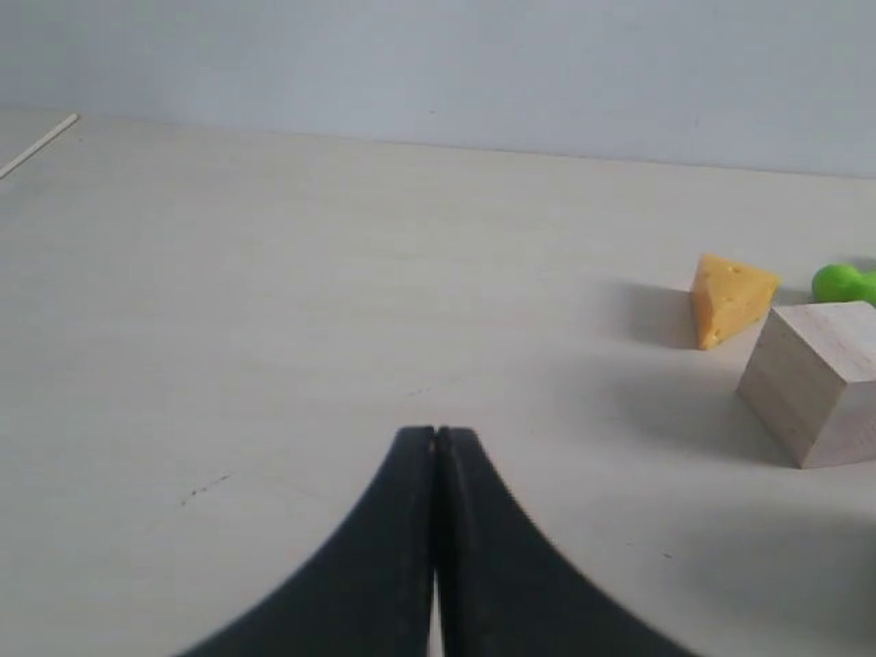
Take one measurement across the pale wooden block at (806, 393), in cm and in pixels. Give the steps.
Actual size: about 8.4 cm
Edge pixels: (806, 304), (806, 467)
Size in pixels = 467 - 304 = 163 px
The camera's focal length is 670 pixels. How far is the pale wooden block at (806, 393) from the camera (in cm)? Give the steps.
Distance = focal length * actual size / size in pixels = 670 * 8.4 / 163 = 34.5 cm
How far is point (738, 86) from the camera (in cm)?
63.2
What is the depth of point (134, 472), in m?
0.321
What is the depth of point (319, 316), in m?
0.428
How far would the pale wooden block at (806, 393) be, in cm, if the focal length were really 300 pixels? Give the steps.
Distance = focal length * actual size / size in pixels = 300 * 8.4 / 163 = 15.5 cm
